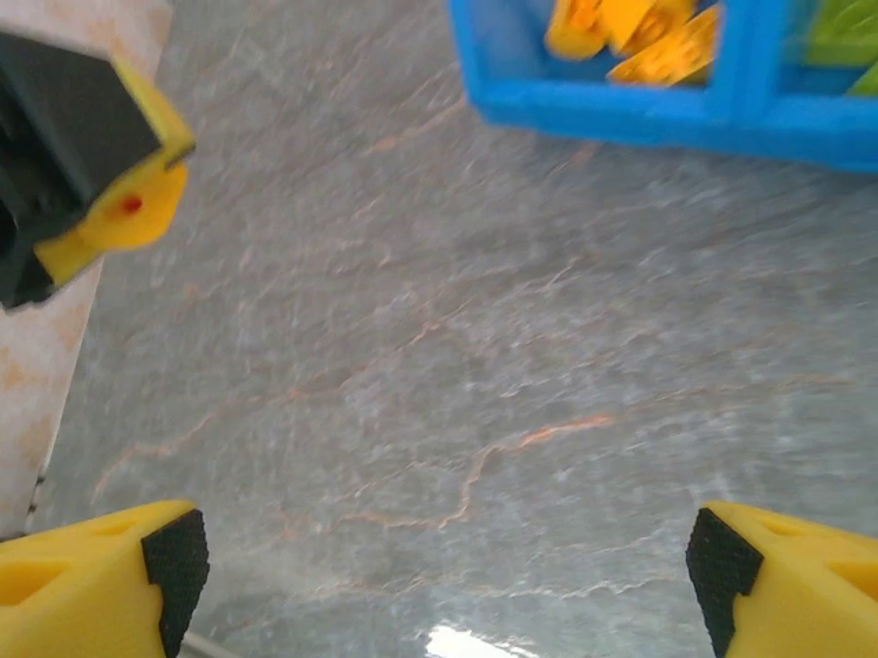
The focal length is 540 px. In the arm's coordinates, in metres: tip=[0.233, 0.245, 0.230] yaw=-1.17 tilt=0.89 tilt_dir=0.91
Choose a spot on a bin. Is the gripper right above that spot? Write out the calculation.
Bin: at (604, 114)
Where the gripper would land: (662, 498)
Error right in the image ~ -0.001 m
Error up in the image ~ 0.200 m
Image right, in the arm's axes = (cos(yaw), sin(yaw)) = (cos(-1.17), sin(-1.17)) = (0.390, -0.921)
Image up, in the arm's axes = (-sin(yaw), cos(yaw)) = (0.921, 0.390)
Move = error right * image right + error up * image up = -0.001 * (0.390, -0.921) + 0.200 * (0.921, 0.390) = (0.184, 0.079) m
New position = tip + move = (0.233, 0.245) + (0.184, 0.079) = (0.417, 0.324) m
Distance to move = sqrt(0.184**2 + 0.079**2) = 0.200 m
Lined up (within 0.02 m)? 0.200 >= 0.02, so no
